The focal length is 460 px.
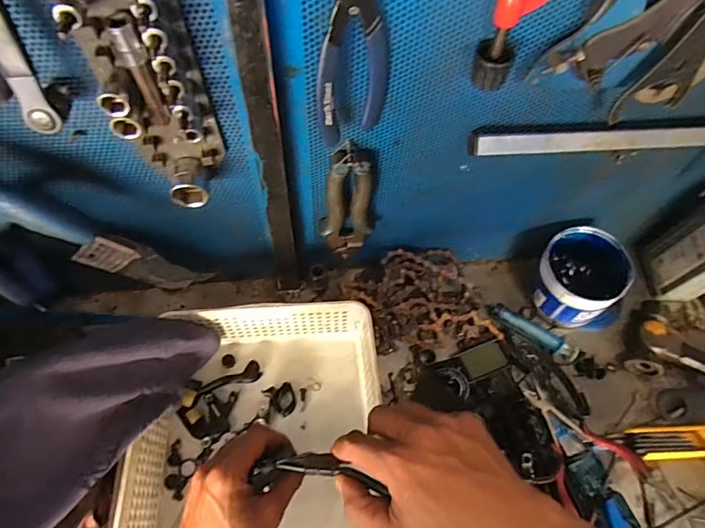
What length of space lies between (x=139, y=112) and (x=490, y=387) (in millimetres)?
480

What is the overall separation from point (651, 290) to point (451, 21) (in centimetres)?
51.9

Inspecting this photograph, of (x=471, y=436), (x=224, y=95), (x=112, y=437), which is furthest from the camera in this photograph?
(x=112, y=437)

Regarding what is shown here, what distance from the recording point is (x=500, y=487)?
299 millimetres

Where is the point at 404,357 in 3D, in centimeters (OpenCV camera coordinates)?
(6.7, 12.1, 59.1)

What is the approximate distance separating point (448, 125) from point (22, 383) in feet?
1.394

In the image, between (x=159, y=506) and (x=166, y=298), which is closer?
(x=159, y=506)

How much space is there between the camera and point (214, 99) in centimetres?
36.3

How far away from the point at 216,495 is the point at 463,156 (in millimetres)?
374

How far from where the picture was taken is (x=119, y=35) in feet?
0.930

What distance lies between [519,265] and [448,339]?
0.531 feet

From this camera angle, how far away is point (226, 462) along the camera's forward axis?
36.6cm

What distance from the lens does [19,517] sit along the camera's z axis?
0.356 m

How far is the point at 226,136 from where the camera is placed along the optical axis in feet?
1.310

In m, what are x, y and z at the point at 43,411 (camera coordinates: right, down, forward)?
(-0.255, 0.122, 0.378)

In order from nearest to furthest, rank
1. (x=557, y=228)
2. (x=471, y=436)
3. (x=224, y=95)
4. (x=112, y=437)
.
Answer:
(x=471, y=436) → (x=224, y=95) → (x=112, y=437) → (x=557, y=228)

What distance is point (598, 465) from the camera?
52.2cm

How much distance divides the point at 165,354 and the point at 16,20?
1.003 feet

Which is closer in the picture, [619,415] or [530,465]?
[530,465]

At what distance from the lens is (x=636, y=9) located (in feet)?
1.071

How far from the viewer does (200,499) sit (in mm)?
359

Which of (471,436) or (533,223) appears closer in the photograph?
(471,436)

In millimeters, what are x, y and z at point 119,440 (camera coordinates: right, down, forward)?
(-216, 164, 425)
